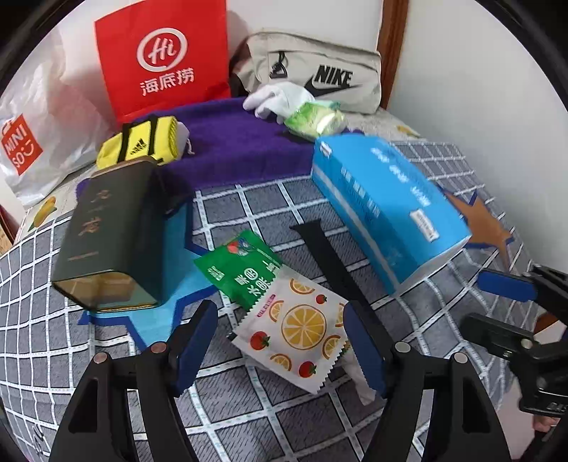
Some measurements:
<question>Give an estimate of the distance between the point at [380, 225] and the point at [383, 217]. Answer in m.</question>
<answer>0.008m.</answer>
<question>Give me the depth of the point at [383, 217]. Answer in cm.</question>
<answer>14.4cm.</answer>
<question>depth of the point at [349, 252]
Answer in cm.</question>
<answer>18.6cm.</answer>
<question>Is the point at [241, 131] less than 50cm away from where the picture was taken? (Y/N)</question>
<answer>Y.</answer>
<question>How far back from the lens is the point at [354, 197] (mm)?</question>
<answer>172mm.</answer>
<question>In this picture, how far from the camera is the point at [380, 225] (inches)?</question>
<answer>5.9in.</answer>
